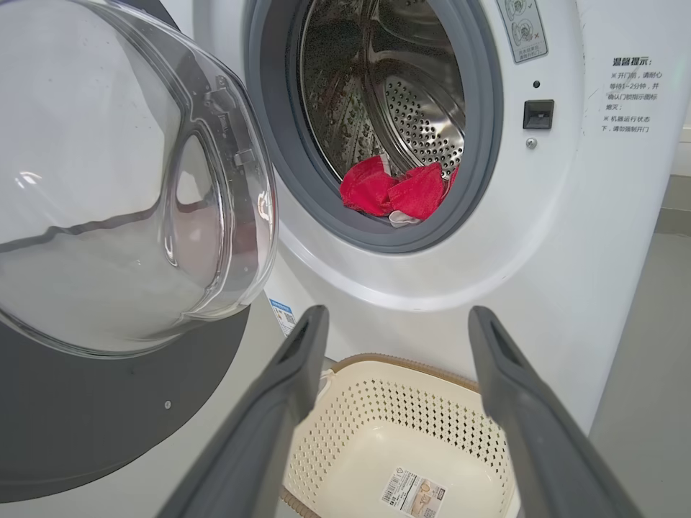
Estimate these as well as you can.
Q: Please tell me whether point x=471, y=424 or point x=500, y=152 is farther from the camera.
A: Point x=471, y=424.
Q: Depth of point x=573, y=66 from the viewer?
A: It's about 23.5 centimeters away.
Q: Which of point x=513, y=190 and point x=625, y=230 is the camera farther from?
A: Point x=513, y=190 sits farther back.
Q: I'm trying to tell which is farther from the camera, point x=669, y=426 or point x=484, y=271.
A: That would be point x=669, y=426.
